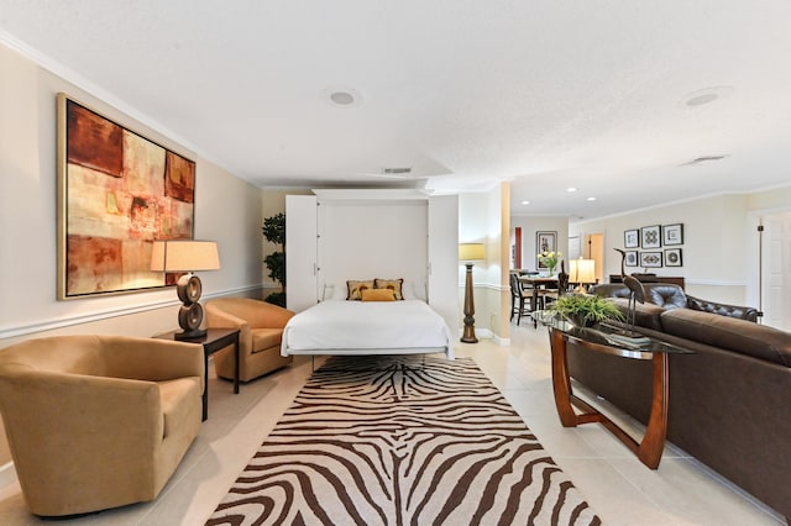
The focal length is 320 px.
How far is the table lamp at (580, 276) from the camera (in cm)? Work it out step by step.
Edges: (582, 258), (582, 290)
True span ≈ 34.0 cm
Span in pixels = 290 - 258 = 32 px
Distance = focal length * true span / span in pixels = 320 * 34.0 / 32 = 340.0 cm
